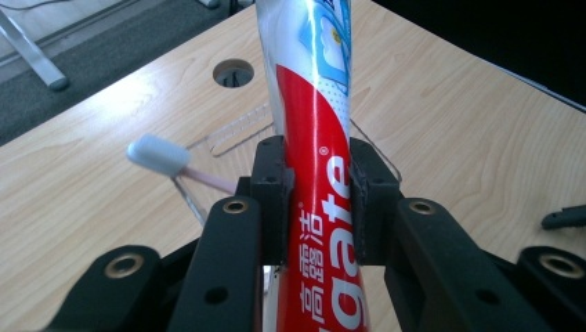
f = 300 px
Q: Which is nearest the camera out of the spot at (53, 46) and the spot at (516, 105)?
A: the spot at (516, 105)
Q: Estimate how far from the lens the spot at (336, 228) is. In centimeters, please.
A: 8 centimeters
Q: Work out how far the spot at (473, 109) is from the camera's viewpoint. In centimeters, please.
A: 35 centimeters
Q: Quick one: depth of the spot at (230, 248), in centimeters?
A: 6 centimeters
